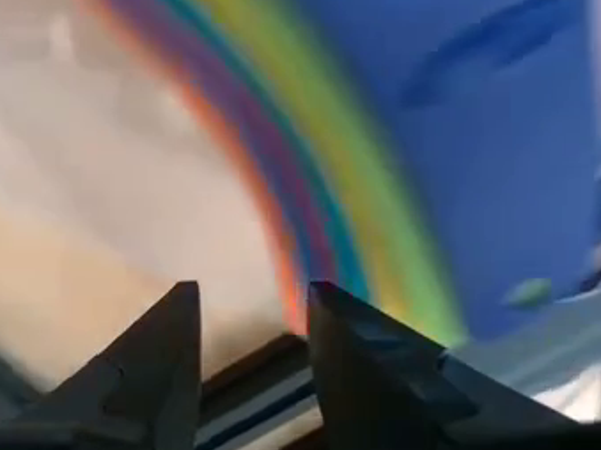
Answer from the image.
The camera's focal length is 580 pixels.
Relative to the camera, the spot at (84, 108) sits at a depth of 146 millimeters.
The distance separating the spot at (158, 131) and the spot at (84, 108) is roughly 21 millimeters.
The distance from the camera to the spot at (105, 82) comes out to 145 millimeters.
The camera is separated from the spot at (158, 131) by 156 millimeters.
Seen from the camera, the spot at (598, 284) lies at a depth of 194 millimeters.
